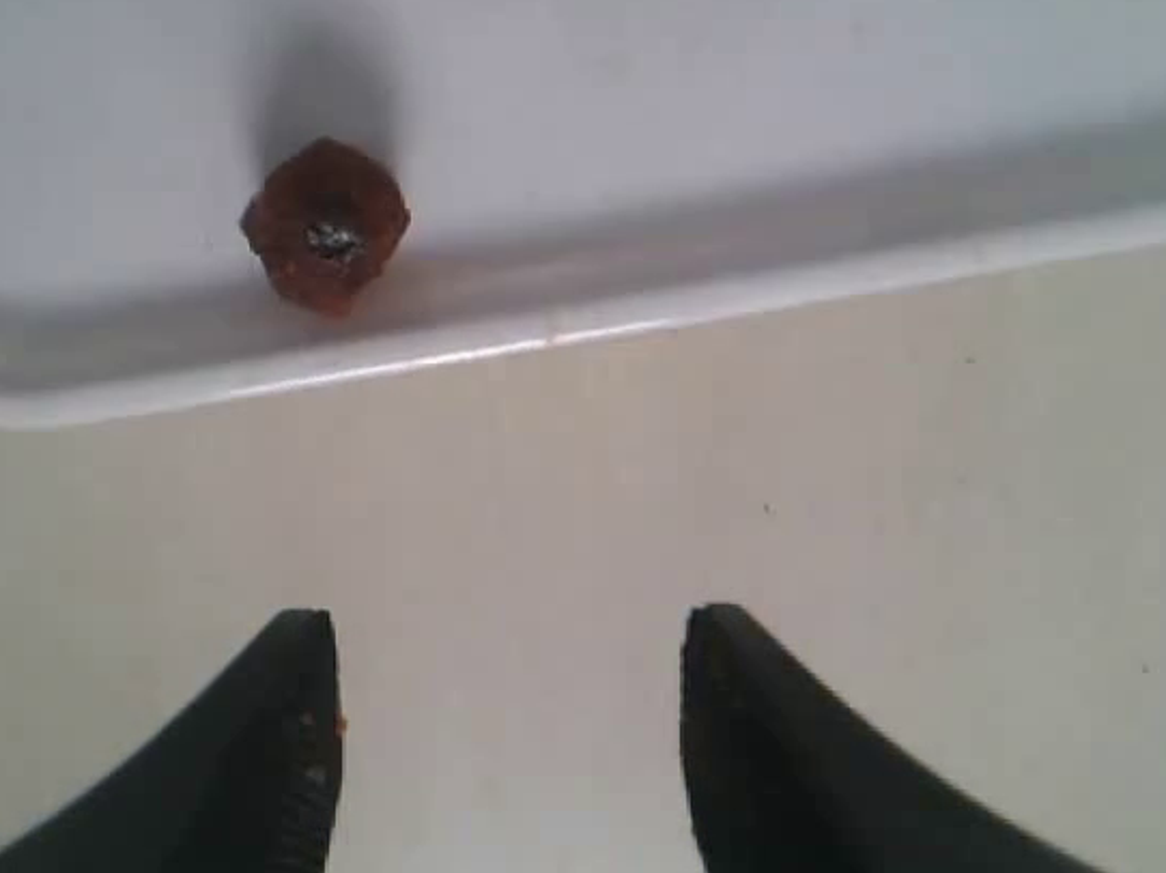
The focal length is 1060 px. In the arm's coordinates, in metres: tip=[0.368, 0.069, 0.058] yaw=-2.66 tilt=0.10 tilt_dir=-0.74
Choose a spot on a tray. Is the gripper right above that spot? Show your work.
Tray: pixel (646, 121)
Going straight down, the gripper lands at: (517, 471)
Offset right in the image ~ 0.019 m
Offset up in the image ~ 0.062 m
Image right, in the arm's axes = (cos(yaw), sin(yaw)) = (cos(-2.66), sin(-2.66)) = (-0.886, -0.463)
Image up, in the arm's axes = (-sin(yaw), cos(yaw)) = (0.463, -0.886)
Move = offset right * image right + offset up * image up = 0.019 * (-0.886, -0.463) + 0.062 * (0.463, -0.886) = (0.012, -0.064) m
Target = tip + move = (0.368, 0.069) + (0.012, -0.064) = (0.380, 0.005) m
Length of the move = sqrt(0.012**2 + (-0.064)**2) = 0.065 m
Lined up (within 0.02 m)? 0.065 >= 0.02, so no
